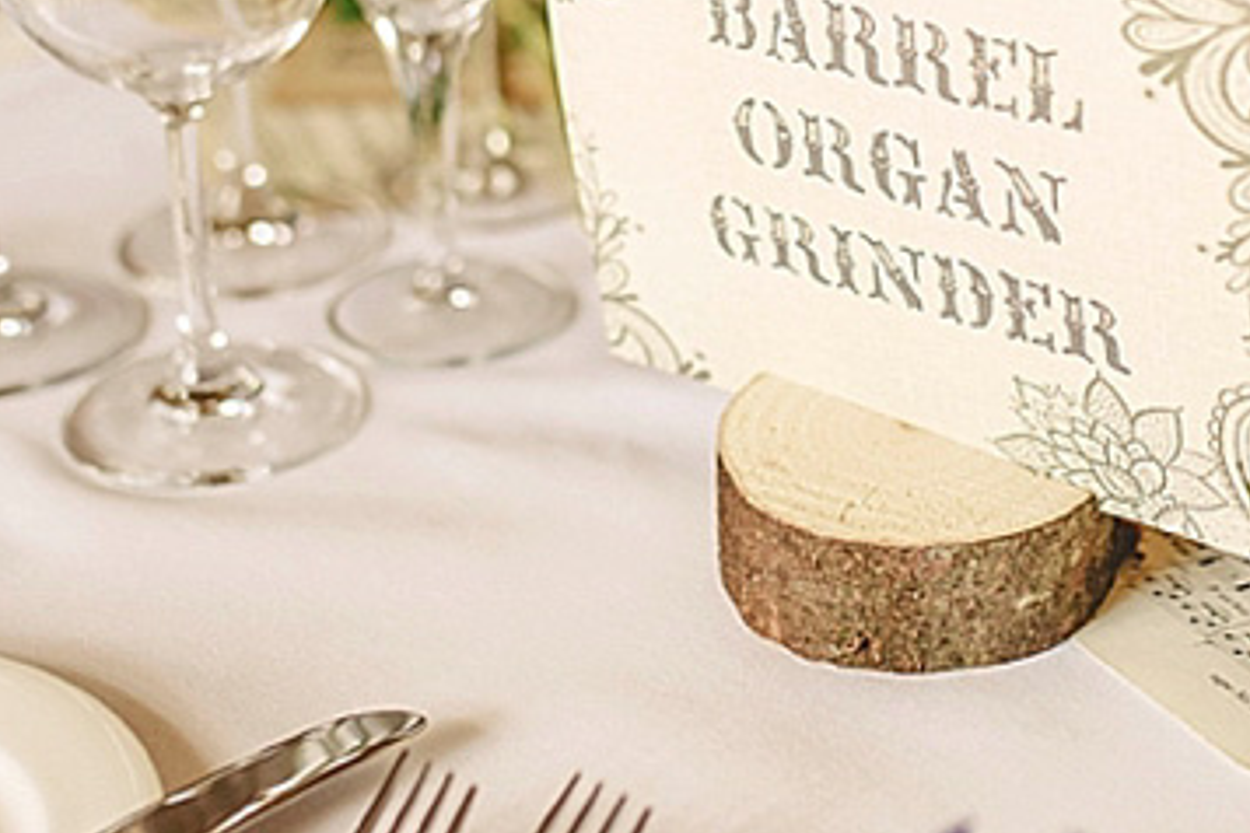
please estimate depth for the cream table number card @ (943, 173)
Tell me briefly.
Roughly 74.2 cm.
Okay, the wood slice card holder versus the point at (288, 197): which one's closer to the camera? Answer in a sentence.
The wood slice card holder is nearer the lens.
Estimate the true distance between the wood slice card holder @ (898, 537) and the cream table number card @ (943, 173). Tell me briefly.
6.9 cm
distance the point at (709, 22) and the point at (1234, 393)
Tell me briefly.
Just about 12.5 cm.
